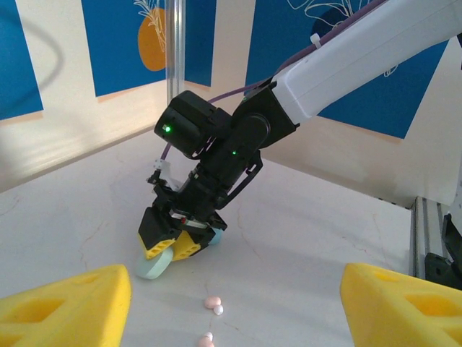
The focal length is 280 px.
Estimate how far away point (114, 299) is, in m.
0.081
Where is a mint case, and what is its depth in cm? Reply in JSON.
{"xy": [153, 266], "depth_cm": 39.1}
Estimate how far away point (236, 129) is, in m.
0.322
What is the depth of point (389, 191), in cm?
70.7
